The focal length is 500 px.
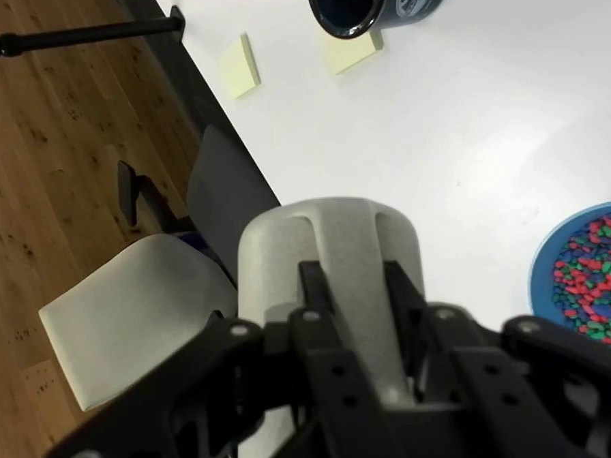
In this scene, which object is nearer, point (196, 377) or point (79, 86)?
point (196, 377)

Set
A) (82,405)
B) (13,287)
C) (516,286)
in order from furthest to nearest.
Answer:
(13,287)
(82,405)
(516,286)

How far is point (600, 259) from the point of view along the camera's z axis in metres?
0.398

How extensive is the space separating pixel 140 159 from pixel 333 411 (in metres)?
2.696

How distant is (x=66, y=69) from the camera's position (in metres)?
2.671

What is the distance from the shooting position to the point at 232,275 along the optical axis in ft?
5.402

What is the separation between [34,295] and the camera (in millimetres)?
2063

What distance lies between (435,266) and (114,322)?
4.108 ft

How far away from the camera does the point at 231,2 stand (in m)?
0.759

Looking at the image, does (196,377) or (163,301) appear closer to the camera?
(196,377)

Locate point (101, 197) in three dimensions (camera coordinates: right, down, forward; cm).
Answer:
(-100.9, -15.3, 239.2)

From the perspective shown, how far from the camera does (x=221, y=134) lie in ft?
4.968

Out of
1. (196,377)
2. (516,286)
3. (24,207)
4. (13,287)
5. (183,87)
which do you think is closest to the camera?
(196,377)

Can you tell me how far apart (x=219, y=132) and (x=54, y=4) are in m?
2.151

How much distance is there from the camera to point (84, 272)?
2194 millimetres

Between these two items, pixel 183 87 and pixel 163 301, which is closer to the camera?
pixel 163 301

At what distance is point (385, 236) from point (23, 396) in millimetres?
2144

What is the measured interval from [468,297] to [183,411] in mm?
521

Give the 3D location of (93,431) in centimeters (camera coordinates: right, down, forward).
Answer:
(-3.8, 3.6, 8.5)

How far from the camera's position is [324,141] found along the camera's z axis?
683mm

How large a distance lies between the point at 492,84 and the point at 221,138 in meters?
1.130

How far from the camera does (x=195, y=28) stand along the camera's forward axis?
2.855 ft

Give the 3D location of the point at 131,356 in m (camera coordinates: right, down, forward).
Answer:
(-0.535, 0.393, 1.500)
